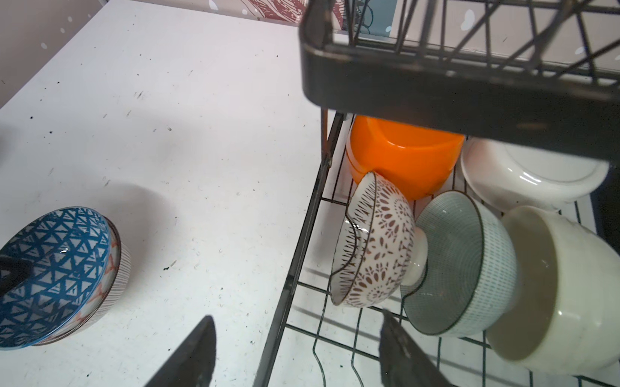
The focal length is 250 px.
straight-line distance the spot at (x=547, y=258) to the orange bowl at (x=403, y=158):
115 millimeters.
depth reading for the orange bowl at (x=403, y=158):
233 millimeters.
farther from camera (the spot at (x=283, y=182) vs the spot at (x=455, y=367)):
The spot at (x=283, y=182).
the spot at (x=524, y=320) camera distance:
178 millimeters.
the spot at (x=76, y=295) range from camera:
253 millimeters.
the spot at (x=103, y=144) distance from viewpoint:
367 millimeters.
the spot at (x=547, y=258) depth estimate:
175 millimeters.
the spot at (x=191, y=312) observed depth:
273 millimeters.
